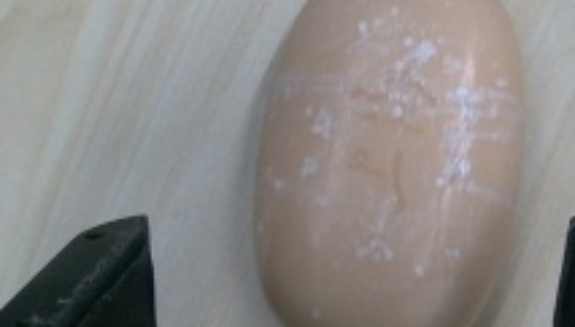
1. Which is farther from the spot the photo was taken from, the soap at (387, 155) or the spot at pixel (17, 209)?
the spot at pixel (17, 209)
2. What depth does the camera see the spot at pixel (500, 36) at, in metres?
0.130 m
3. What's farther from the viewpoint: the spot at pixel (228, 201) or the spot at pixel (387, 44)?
the spot at pixel (228, 201)
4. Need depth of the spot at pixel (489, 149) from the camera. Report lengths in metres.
0.122 m
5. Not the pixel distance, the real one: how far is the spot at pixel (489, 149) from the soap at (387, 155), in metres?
0.022 m
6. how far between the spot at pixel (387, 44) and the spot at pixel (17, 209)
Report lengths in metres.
0.109 m
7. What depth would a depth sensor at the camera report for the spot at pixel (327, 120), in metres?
0.127 m
